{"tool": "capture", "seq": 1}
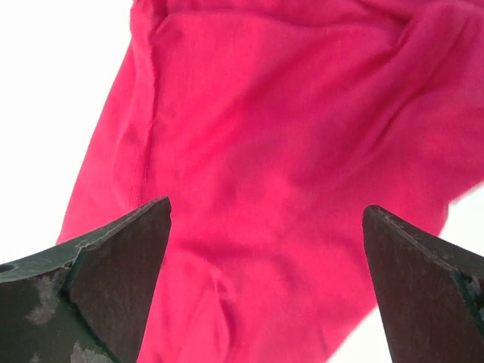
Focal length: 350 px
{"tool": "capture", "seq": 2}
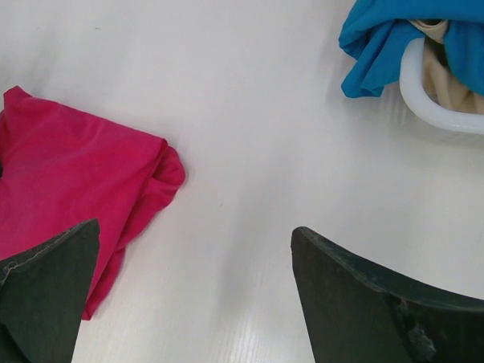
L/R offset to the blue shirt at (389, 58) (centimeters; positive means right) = 14.4
